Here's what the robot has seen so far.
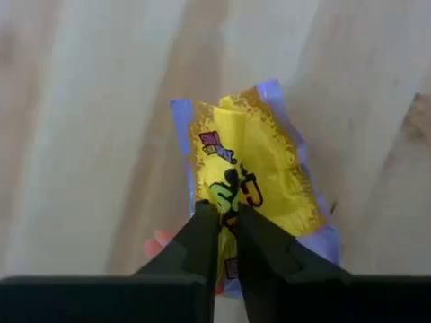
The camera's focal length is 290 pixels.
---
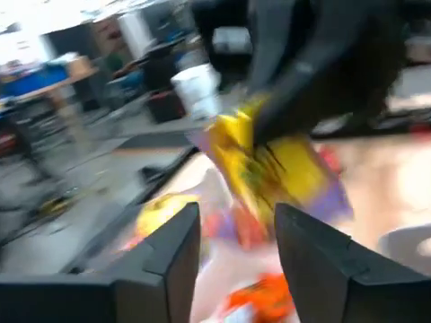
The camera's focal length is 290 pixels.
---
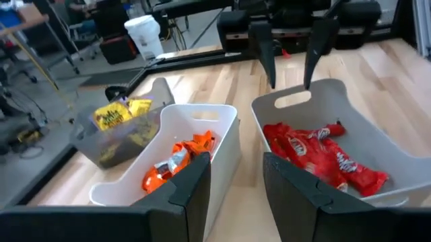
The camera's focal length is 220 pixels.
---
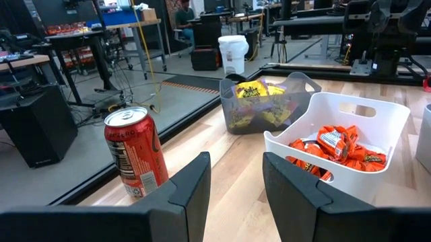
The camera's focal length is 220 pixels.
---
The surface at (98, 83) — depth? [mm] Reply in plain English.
That's 3936 mm.
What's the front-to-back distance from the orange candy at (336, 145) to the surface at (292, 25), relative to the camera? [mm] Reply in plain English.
That's about 747 mm.
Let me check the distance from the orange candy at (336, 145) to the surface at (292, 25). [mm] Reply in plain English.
My estimate is 918 mm.
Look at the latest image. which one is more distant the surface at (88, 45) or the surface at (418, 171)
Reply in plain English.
The more distant is the surface at (88, 45).
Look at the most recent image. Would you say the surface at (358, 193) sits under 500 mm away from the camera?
yes
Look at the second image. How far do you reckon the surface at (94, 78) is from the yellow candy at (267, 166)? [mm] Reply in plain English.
4716 mm or so.
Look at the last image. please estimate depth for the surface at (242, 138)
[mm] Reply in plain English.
It's 435 mm away.
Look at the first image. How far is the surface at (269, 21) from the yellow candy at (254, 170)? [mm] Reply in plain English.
roughly 54 mm
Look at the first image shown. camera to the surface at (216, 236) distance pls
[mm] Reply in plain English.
The camera is 80 mm from the surface at (216, 236).
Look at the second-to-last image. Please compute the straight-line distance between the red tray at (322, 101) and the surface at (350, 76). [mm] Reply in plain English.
177 mm
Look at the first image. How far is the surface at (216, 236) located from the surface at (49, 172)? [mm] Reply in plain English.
Roughly 78 mm in a straight line.
